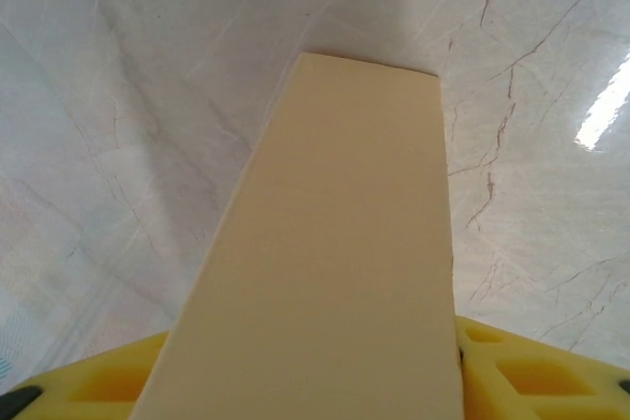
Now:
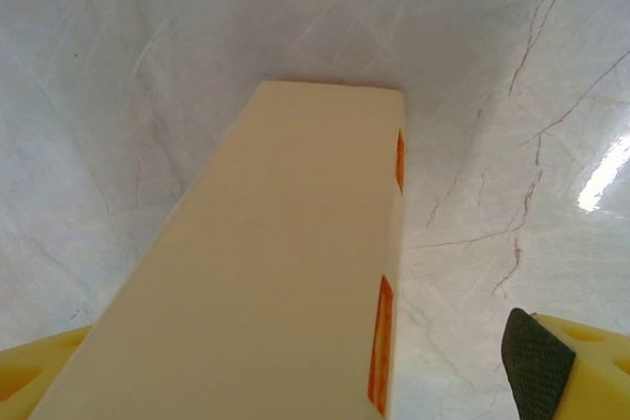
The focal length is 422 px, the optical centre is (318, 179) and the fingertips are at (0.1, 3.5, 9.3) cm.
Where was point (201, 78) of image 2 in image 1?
[166, 12]
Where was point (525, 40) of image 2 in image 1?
out of view
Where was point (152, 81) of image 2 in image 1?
[116, 16]
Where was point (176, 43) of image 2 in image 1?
out of view
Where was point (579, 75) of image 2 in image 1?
[552, 1]
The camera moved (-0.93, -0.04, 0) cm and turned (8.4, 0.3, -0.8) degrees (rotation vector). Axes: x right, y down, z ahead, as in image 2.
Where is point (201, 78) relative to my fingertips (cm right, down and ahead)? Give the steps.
Same point in image 1: (166, 12)
Lens distortion: small
With the camera's turn undone = (166, 12) rotated by (-8.4, -0.3, 0.8) degrees = (172, 78)
Shift in x = 172 - 201 = -29 px
Pixels from centre = 172 - 318 = -146 px
Depth = (focal length · move right - pixels from centre · move ahead) / shift = (422 · (-0.93) - (-146) · 0) / (-29) = (-392.46 - 0) / (-29) = -392.46 / (-29) = 13.5 cm
Right of the camera = (x - centre x) · depth / focal length = (201 - 318) · 13.5 / 422 = -3.7 cm
Down from the camera = (y - centre y) · depth / focal length = (78 - 179) · 13.5 / 422 = -3.2 cm
From the fingertips = (right, down, depth) - fingertips = (-3.7, -3.2, 13.5) - (0.1, 3.5, 9.3) = (-3.8, -6.7, 4.2) cm
Is that point where the fingertips would close? no
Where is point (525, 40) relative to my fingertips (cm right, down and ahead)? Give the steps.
Same point in image 1: out of view, so can't triangulate
Estimated depth ≈ 10.1 cm
Right of the camera = (x - centre x) · depth / focal length = (525 - 318) · 10.1 / 422 = 5.0 cm
Down from the camera = (y - centre y) · depth / focal length = (40 - 179) · 10.1 / 422 = -3.3 cm
From the fingertips = (right, down, depth) - fingertips = (5.0, -3.3, 10.1) - (0.1, 3.5, 9.3) = (4.9, -6.8, 0.8) cm
Is that point where the fingertips would close? no
